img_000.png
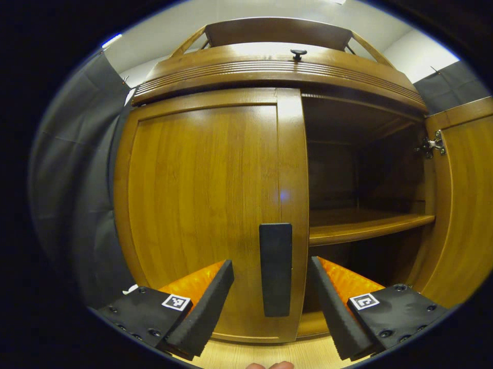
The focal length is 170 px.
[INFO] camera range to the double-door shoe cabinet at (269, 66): 187 millimeters
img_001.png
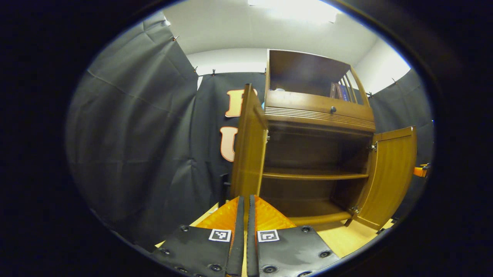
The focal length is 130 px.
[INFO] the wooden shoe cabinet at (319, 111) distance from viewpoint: 427 millimeters
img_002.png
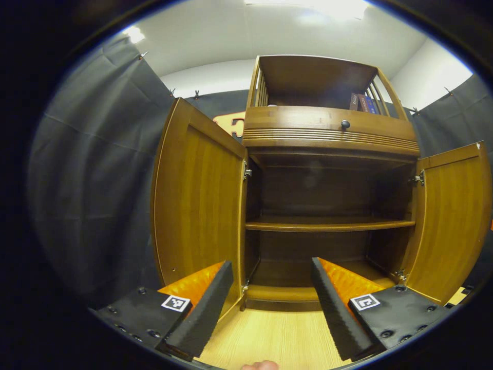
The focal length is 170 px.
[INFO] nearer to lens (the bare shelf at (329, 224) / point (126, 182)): The bare shelf at (329, 224)
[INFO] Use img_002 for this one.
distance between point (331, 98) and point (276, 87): 336 millimeters
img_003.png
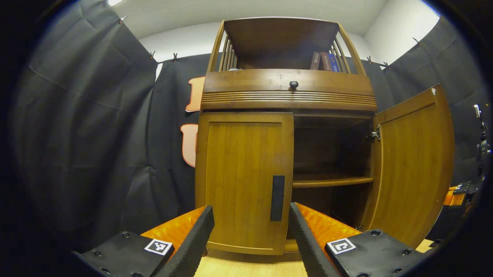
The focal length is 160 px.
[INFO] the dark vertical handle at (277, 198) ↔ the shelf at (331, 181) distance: 179 millimeters
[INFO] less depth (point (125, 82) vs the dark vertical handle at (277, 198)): The dark vertical handle at (277, 198)
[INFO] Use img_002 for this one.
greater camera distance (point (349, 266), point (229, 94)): Point (229, 94)
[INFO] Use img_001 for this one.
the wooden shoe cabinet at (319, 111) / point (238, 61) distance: 2086 millimeters
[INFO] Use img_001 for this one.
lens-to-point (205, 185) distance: 1006 millimeters
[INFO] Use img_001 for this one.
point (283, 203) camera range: 651 millimeters
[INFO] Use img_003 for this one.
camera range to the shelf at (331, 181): 412 millimeters
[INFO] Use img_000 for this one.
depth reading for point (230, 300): 176 millimeters
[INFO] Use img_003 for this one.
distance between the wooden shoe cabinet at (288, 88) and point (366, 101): 262 millimeters
